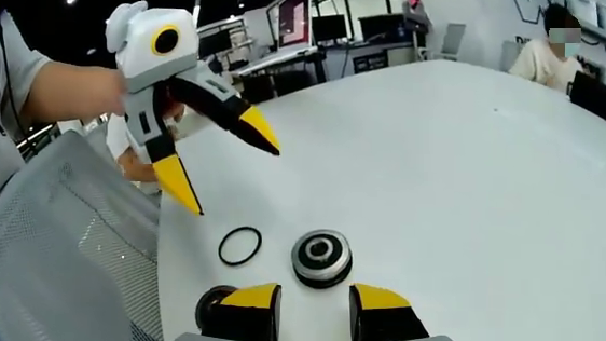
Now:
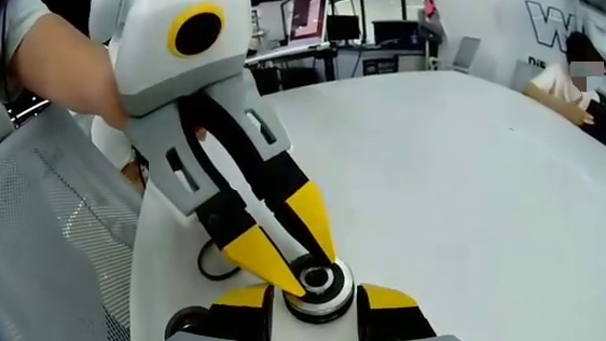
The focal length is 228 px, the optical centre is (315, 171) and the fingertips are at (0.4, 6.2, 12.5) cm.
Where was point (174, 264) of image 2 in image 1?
[197, 260]
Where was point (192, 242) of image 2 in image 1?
[212, 239]
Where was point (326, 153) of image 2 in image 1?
[321, 151]
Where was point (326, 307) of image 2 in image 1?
[328, 271]
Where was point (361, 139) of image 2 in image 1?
[353, 135]
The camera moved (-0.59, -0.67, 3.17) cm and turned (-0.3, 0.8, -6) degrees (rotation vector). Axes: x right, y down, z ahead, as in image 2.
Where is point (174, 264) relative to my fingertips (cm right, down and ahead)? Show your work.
Same point in image 1: (197, 260)
Lens distortion: too large to triangulate
Depth ≈ 14.9 cm
Right of the camera ≈ -11.5 cm
Down from the camera ≈ 7.6 cm
Offset = (right, down, depth) - fingertips = (-11.5, 7.6, 14.9) - (0.4, 6.2, 12.5) = (-11.9, 1.4, 2.4) cm
If I closed now, would that point be between the fingertips? no
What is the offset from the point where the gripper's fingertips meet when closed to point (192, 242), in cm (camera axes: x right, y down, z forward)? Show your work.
Same point in image 1: (212, 239)
Lens distortion: too large to triangulate
Depth ≈ 17.0 cm
Right of the camera ≈ -10.6 cm
Down from the camera ≈ 6.1 cm
Offset = (right, down, depth) - fingertips = (-10.6, 6.1, 17.0) - (0.4, 6.2, 12.5) = (-11.0, -0.1, 4.5) cm
If I closed now, would that point be between the fingertips? no
